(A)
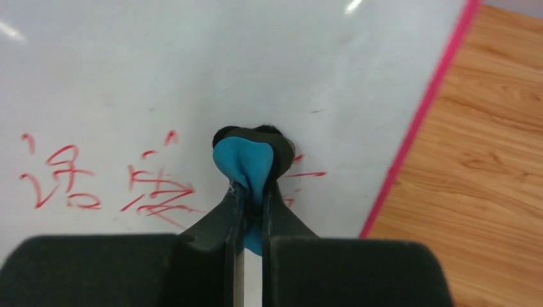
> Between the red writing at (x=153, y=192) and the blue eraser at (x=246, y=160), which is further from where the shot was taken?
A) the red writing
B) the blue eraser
A
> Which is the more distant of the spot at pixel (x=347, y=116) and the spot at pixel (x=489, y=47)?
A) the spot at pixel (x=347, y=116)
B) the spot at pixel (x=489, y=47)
B
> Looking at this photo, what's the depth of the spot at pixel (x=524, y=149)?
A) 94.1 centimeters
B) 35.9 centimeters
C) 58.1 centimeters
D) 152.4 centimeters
B
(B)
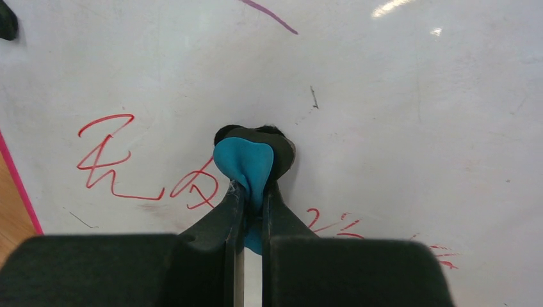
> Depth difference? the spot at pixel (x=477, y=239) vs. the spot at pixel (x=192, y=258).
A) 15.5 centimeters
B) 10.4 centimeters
B
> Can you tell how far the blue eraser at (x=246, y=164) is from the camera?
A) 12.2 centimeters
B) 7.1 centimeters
A
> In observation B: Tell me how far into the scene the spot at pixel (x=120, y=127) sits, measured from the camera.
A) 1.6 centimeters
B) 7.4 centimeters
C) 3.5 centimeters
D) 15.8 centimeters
D
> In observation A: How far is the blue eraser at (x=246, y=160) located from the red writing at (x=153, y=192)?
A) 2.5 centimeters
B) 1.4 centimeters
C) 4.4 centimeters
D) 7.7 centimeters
D
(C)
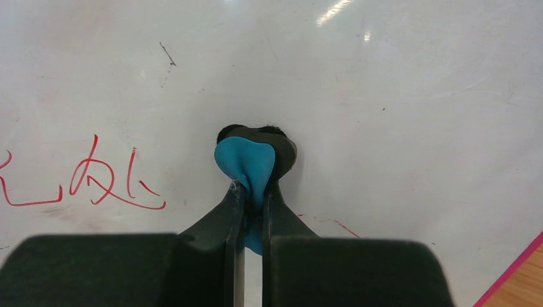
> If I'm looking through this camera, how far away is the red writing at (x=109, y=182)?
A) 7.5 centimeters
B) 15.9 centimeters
B
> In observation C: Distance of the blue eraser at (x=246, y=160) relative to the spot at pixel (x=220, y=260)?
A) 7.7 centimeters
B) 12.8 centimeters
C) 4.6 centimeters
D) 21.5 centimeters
A
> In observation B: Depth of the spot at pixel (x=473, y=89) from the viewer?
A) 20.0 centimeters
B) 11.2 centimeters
B
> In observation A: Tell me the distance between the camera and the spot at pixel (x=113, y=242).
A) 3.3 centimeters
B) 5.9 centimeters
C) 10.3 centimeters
A
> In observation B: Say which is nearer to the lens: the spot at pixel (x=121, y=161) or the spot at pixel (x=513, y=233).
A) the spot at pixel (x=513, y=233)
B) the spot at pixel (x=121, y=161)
A
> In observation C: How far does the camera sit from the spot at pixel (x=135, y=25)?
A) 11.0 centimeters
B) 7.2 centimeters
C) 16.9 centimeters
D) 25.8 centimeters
A
